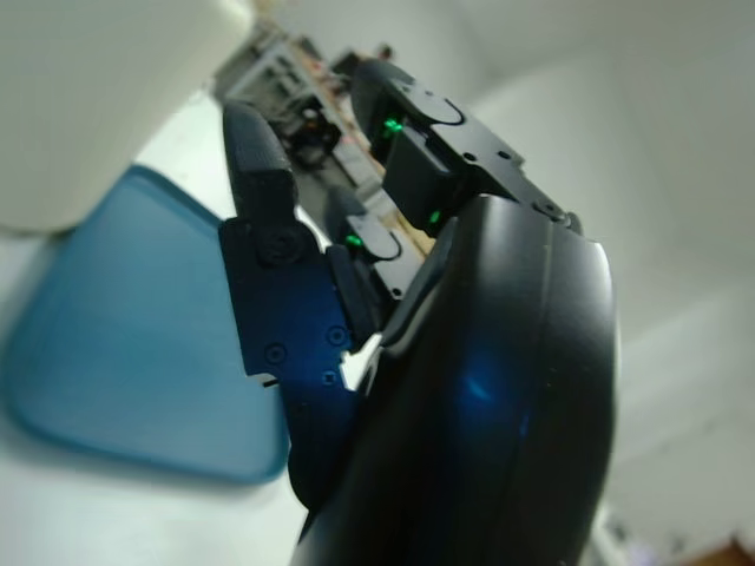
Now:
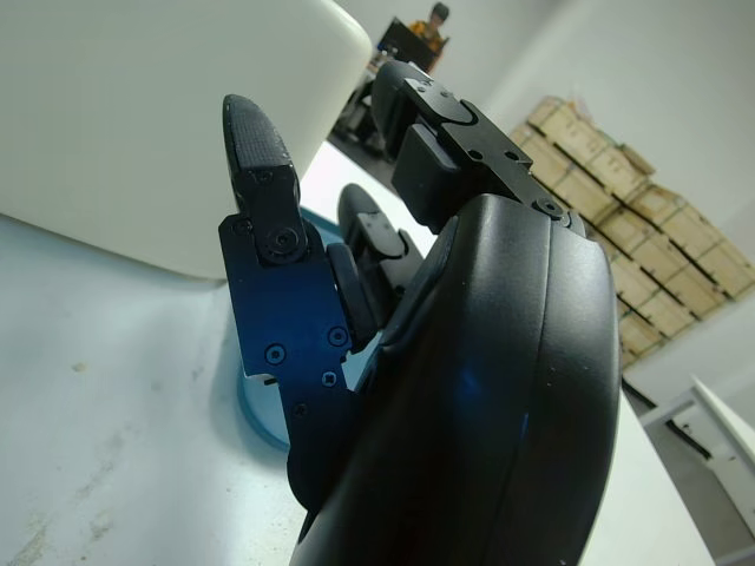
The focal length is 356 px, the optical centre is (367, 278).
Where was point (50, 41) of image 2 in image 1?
out of view
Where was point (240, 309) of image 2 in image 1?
on the gripper
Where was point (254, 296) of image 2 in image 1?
on the gripper
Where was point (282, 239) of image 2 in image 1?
on the gripper
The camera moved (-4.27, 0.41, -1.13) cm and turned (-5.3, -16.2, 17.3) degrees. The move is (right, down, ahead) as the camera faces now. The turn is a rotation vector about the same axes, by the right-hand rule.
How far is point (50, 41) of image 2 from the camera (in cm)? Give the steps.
Same point in image 1: out of view, so can't triangulate
Estimated depth ~ 13.4 cm
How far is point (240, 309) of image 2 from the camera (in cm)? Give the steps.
Same point in image 1: it moves with the camera, so can't triangulate
Estimated depth ~ 7.4 cm
